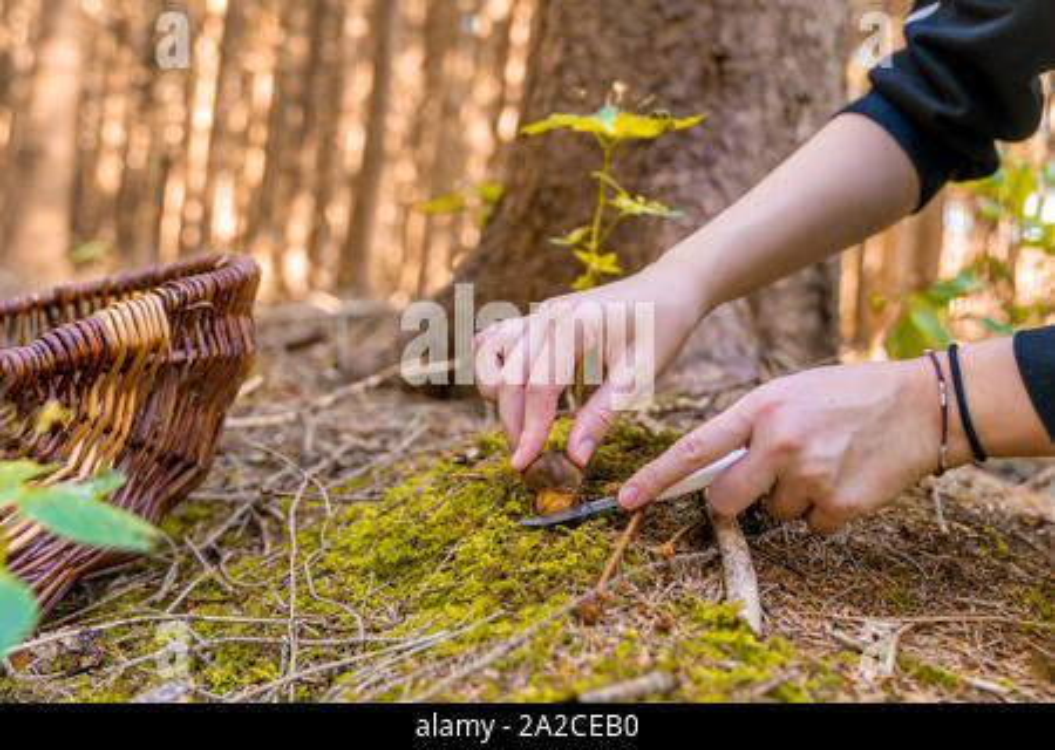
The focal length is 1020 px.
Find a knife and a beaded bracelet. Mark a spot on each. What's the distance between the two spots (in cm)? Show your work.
Knife: pixel (613, 502), depth ≈ 54.2 cm
Beaded bracelet: pixel (945, 411), depth ≈ 49.6 cm
Offset across the image ≈ 16.6 cm
Depth offset = 54.2 - 49.6 = 4.6 cm
Total distance = sqrt(offset across the image^2 + depth offset^2) = sqrt(16.6^2 + 4.6^2) = 17.2 cm
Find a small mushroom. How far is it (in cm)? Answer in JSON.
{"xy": [554, 483], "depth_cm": 55.4}
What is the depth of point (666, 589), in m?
0.509
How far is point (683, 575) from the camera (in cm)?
52.1
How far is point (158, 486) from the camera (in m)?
0.630
